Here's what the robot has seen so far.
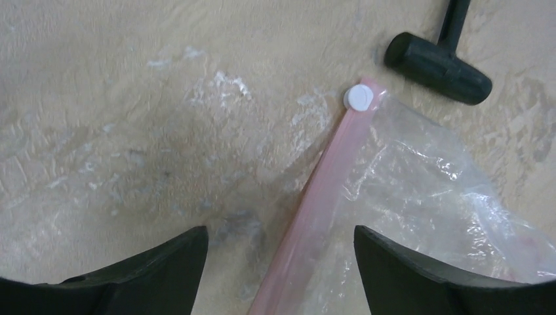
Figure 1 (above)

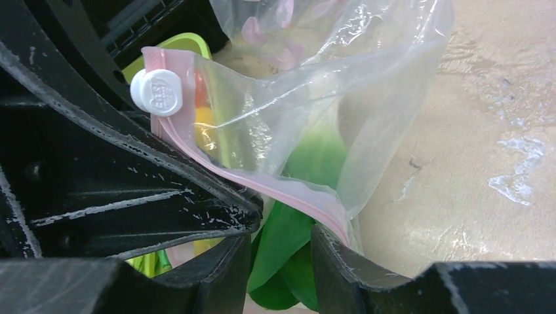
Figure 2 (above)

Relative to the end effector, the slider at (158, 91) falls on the left.
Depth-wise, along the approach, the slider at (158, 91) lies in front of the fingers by 0.006 meters.
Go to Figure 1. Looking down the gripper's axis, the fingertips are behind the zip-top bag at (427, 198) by 0.048 meters.
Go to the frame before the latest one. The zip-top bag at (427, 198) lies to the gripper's right.
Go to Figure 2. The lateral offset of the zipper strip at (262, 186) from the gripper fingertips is 0.006 meters left.
